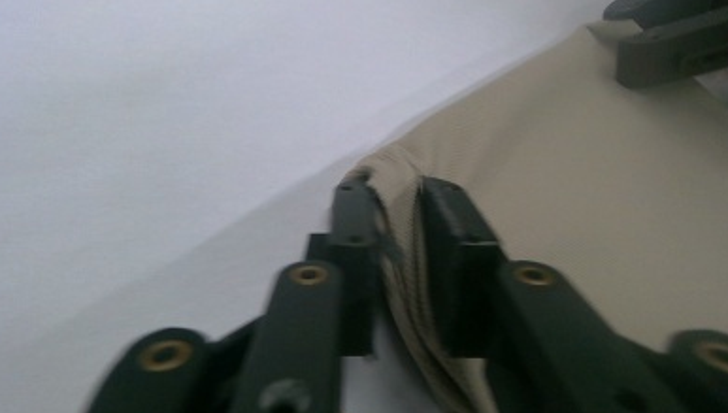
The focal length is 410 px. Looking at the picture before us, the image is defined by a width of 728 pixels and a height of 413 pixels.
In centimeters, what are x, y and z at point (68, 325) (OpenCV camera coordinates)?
(-6.3, 2.5, 8.5)

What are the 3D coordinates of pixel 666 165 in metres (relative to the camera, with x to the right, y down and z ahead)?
(0.121, -0.017, 0.166)

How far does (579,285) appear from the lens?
122mm

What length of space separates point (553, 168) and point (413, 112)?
0.06 metres

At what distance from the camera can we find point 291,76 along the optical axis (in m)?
0.13

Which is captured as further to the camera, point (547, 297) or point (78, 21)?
point (78, 21)

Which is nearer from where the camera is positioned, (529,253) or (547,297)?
(547,297)

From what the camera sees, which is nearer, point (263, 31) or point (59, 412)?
point (59, 412)

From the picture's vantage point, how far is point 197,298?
0.310 ft

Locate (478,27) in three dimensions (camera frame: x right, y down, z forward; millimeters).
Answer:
(48, -76, 174)

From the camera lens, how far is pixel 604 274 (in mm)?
127

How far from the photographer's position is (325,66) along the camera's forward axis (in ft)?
0.46

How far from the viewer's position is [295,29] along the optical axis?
144mm

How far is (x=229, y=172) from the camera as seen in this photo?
111 millimetres

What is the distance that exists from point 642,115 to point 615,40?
0.04 meters

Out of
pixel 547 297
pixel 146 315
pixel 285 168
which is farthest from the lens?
pixel 285 168

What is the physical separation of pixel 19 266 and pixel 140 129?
44 mm

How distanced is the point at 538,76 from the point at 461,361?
0.420ft

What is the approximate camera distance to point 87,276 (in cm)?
9.0

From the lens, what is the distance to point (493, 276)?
7.6 centimetres

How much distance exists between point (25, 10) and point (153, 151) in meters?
0.06

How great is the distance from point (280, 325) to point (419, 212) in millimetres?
52

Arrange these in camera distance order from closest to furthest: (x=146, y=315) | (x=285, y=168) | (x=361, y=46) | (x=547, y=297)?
(x=547, y=297) → (x=146, y=315) → (x=285, y=168) → (x=361, y=46)
